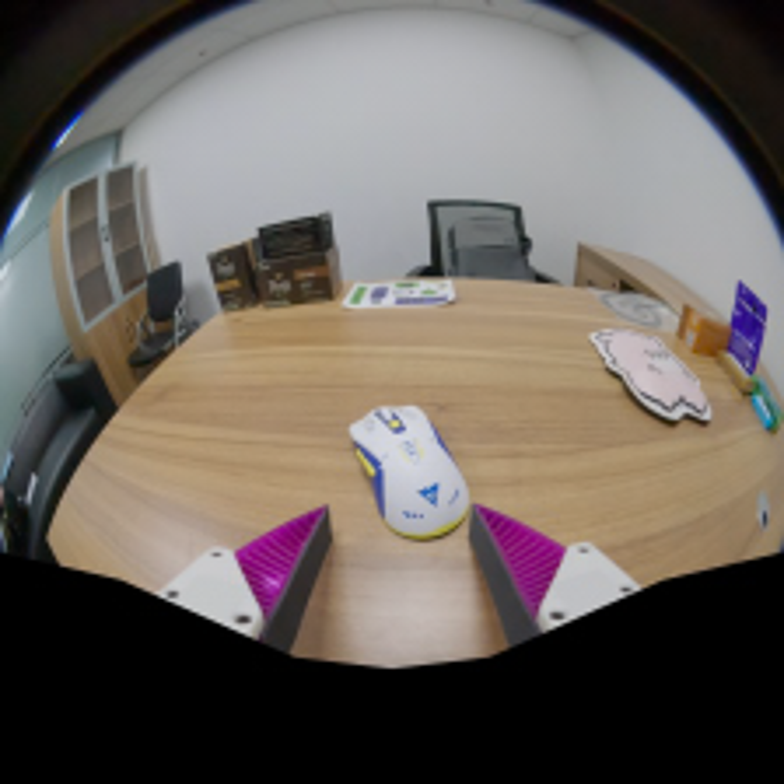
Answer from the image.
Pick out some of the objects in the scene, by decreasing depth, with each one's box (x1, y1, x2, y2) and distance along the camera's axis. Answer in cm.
1. black chair: [130, 262, 200, 368], 172.2 cm
2. black chair: [410, 200, 556, 284], 106.6 cm
3. wooden cabinet: [574, 245, 721, 318], 97.6 cm
4. white paper sheet: [343, 280, 455, 308], 55.5 cm
5. brown cardboard box: [206, 242, 259, 312], 54.4 cm
6. brown cardboard box: [256, 245, 343, 308], 52.8 cm
7. white computer mouse: [350, 406, 469, 539], 19.1 cm

